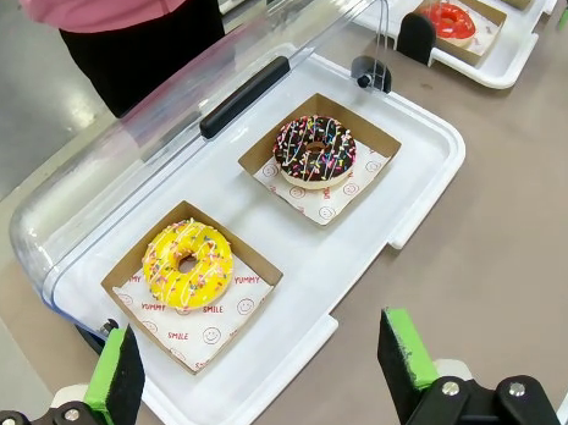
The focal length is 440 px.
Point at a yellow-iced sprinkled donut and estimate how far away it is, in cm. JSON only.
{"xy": [193, 290], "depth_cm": 42.2}
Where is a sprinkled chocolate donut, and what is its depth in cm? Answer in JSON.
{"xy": [313, 147], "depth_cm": 48.6}
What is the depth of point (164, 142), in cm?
32.8
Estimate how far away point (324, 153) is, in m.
0.481
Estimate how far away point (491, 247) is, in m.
0.440
